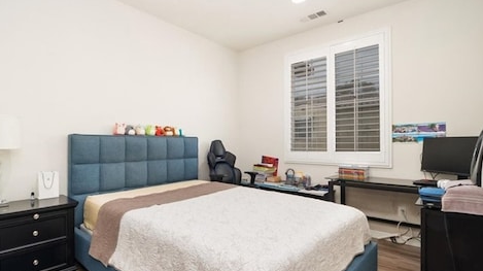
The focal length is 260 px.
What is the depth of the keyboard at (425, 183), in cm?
280.3
